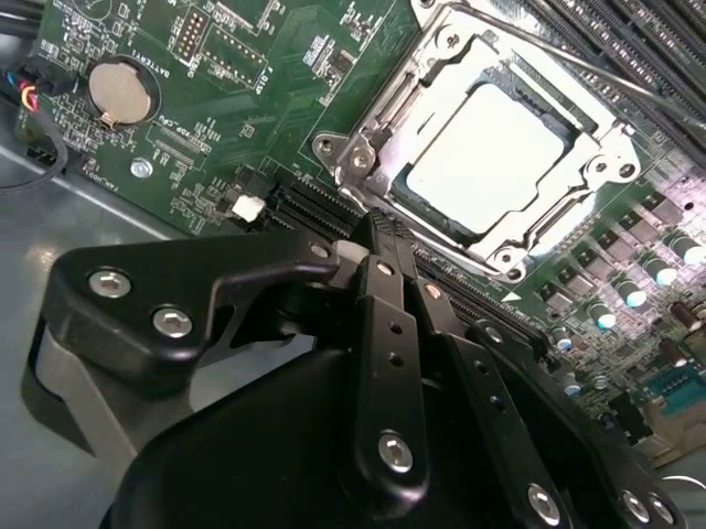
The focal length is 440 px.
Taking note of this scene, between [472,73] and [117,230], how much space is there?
135mm

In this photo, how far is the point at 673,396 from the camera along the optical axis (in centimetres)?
20.8

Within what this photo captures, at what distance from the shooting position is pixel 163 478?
0.171 ft

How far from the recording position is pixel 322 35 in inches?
5.41

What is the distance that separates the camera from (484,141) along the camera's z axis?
145 millimetres

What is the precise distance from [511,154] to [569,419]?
0.293 ft

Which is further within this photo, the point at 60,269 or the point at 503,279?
the point at 503,279

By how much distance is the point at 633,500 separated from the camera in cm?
7.7

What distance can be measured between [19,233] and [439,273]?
15.1cm

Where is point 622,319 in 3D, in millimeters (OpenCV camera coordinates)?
(122, 25, 194)

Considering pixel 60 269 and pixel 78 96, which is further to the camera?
pixel 78 96

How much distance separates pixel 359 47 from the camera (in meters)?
0.139

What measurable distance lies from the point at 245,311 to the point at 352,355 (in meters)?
0.027

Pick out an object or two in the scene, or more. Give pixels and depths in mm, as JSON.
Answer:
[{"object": "cpu cover", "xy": [601, 142], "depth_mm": 150}, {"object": "coin cell battery", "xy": [117, 90], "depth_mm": 142}]

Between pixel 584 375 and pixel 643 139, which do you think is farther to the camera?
pixel 584 375

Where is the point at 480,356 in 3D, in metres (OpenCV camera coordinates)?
(0.029, 0.021, 0.097)

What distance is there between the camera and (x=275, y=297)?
0.348ft

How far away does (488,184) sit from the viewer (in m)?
0.154
